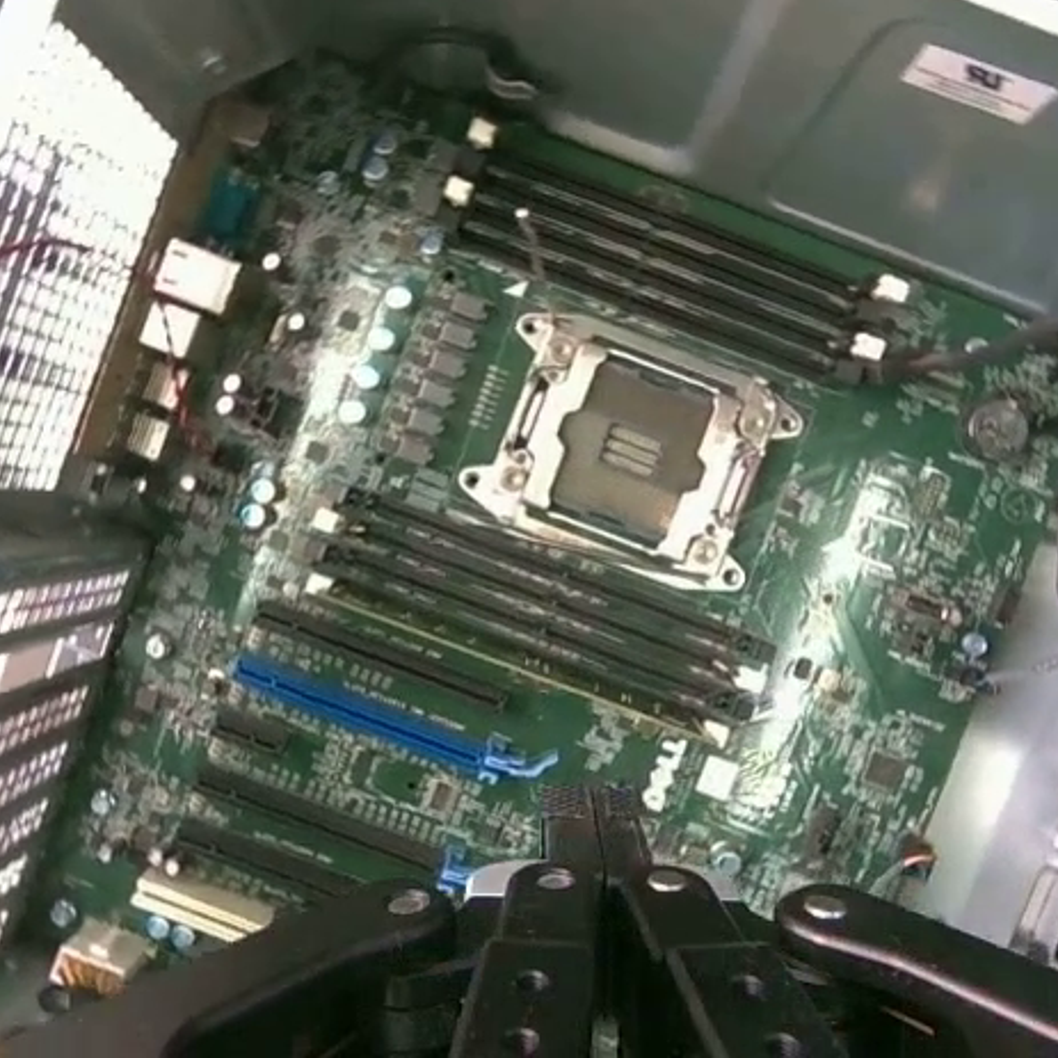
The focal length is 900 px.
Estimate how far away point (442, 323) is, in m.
0.310
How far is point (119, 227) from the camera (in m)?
0.258
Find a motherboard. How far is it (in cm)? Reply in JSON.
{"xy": [529, 481], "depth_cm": 30.7}
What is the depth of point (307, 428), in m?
0.312
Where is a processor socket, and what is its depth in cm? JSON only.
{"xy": [636, 442], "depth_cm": 31.1}
